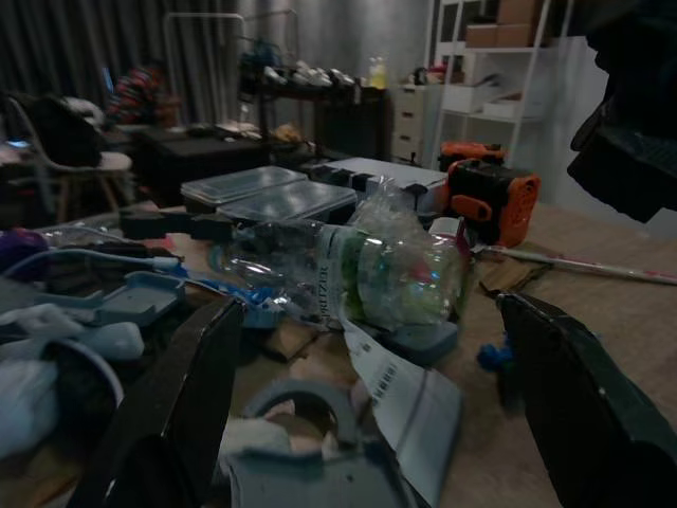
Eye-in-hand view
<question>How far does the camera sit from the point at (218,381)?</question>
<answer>Around 86 mm.</answer>
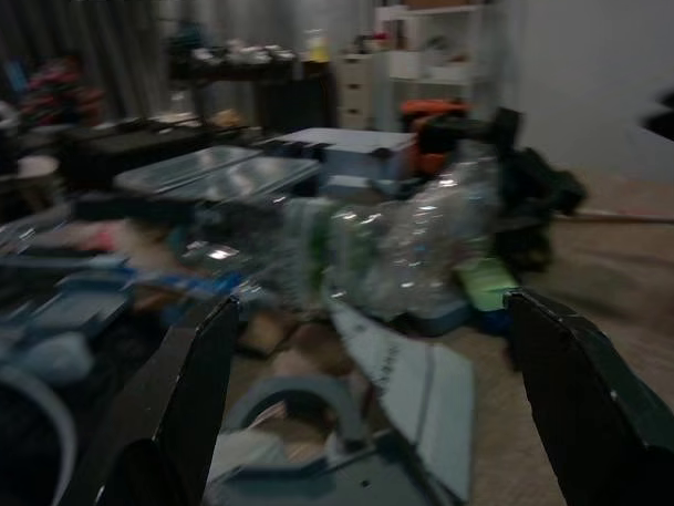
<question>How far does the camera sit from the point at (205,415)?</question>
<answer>Around 82 mm.</answer>
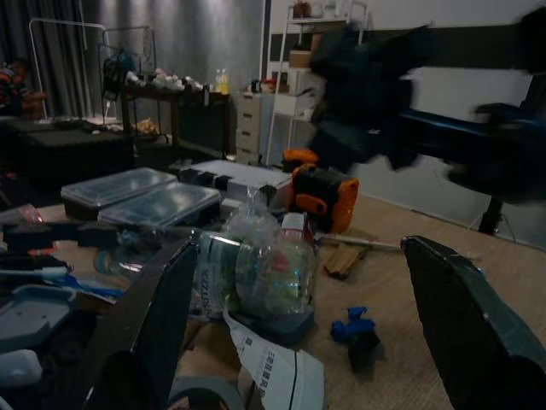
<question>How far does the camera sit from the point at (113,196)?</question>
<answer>Around 475 mm.</answer>
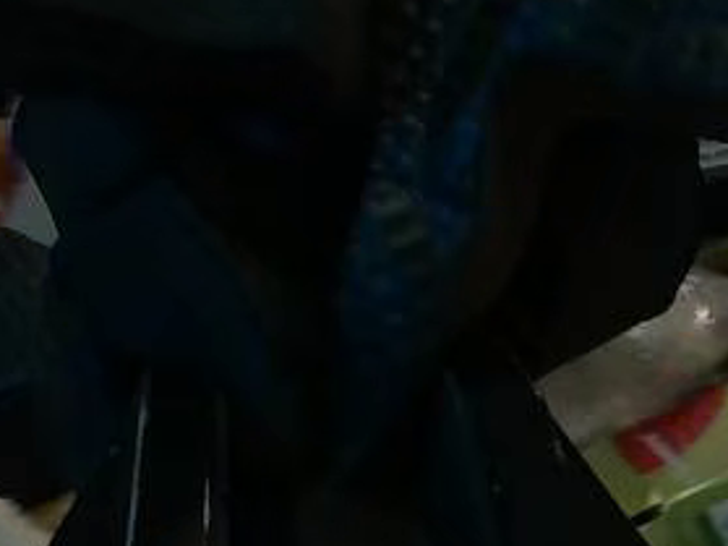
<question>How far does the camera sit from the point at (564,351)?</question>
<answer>Around 105 mm.</answer>
